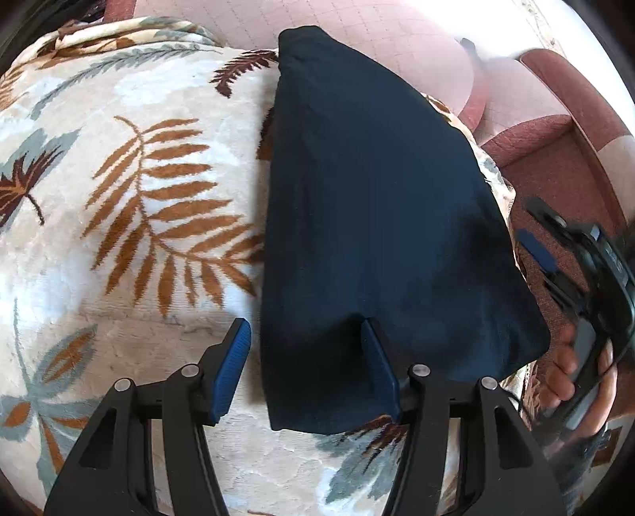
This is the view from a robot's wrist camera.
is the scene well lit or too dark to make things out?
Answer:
well lit
What distance is there between the point at 156,443 and the leaf-print blanket at 139,199 (cm)? Answer in a sentence.
Answer:
The distance is about 15.0 cm.
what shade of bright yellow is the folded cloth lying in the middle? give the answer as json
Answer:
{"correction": "the folded cloth isn't yellow", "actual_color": "very dark navy or black"}
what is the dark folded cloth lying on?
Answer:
it's lying on a pale fabric printed with leaves.
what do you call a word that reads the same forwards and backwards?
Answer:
a palindrome
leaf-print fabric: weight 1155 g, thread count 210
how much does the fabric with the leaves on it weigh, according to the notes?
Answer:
1155 g
